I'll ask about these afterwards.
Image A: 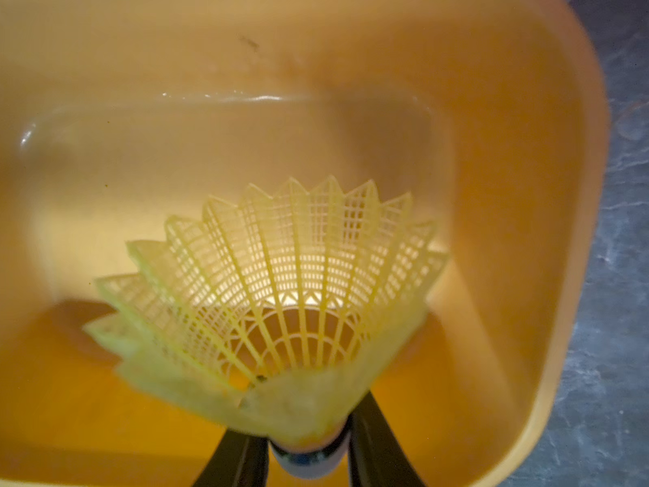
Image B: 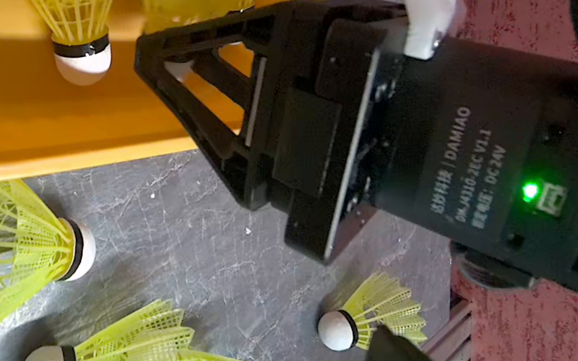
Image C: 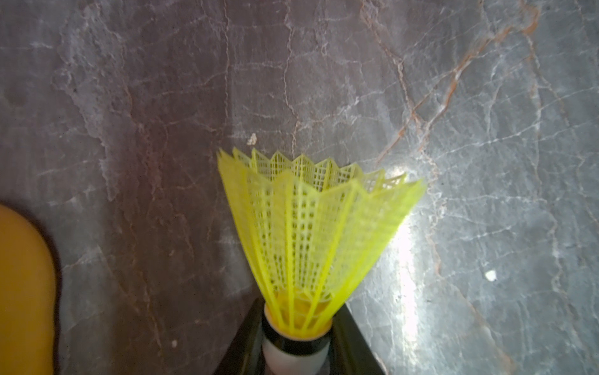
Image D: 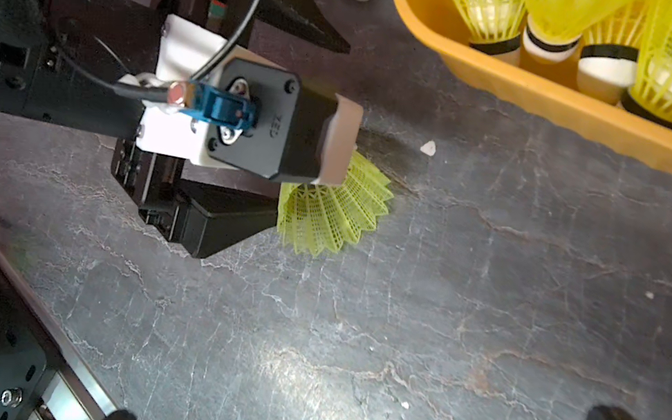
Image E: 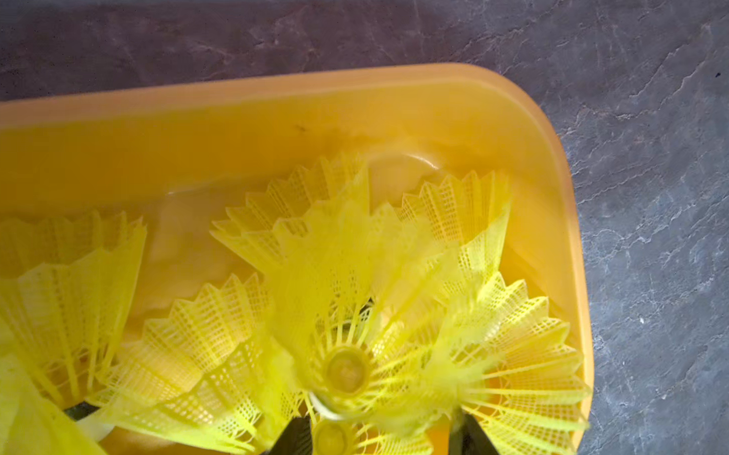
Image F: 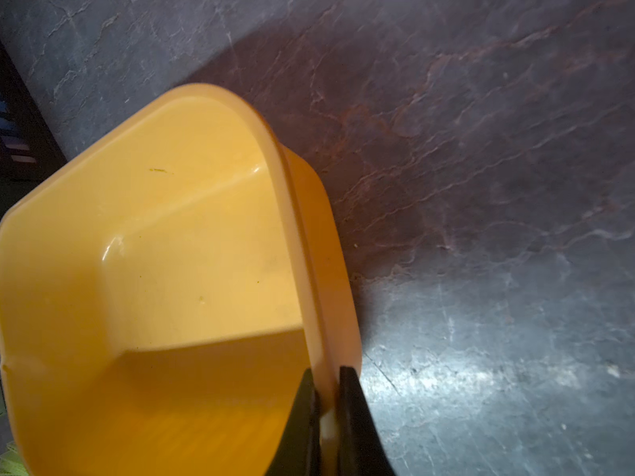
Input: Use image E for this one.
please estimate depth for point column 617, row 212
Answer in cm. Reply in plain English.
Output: It's roughly 22.5cm from the lens.
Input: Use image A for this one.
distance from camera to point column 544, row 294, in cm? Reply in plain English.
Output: I'd estimate 8.7cm.
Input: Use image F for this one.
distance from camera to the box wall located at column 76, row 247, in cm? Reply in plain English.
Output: Roughly 21.8cm from the viewpoint.
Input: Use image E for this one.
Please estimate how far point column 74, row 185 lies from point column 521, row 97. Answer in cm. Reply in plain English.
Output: Close to 15.6cm.
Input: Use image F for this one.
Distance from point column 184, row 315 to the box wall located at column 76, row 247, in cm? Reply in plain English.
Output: Around 10.4cm, point to point.
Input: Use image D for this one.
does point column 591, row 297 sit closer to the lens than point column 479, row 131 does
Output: yes
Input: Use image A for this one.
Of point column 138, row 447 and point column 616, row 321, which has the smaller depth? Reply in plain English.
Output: I'd say point column 138, row 447.
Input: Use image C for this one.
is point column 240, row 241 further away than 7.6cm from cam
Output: yes
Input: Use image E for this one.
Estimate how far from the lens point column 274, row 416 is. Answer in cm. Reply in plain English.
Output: 11.2cm, roughly.
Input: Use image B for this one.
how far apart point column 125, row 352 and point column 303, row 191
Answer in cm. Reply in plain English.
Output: I get 15.4cm.
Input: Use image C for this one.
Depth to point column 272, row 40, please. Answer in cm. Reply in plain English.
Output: About 10.8cm from the camera.
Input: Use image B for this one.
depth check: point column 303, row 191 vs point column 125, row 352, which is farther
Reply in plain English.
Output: My answer is point column 125, row 352.
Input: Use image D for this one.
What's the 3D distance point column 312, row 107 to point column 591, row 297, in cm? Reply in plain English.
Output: roughly 16.1cm
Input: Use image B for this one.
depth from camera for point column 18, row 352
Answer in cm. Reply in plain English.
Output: It's about 22.3cm away.
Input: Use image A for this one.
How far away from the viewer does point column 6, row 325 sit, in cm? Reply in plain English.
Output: Roughly 12.9cm from the viewpoint.
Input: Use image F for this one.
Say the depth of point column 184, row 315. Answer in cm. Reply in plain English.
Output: Maybe 20.1cm.
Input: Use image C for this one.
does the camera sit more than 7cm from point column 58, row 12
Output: yes
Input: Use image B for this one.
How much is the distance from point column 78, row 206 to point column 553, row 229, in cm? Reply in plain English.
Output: I'd say 19.0cm.
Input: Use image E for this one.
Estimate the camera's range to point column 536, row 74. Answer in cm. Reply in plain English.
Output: Close to 20.5cm.
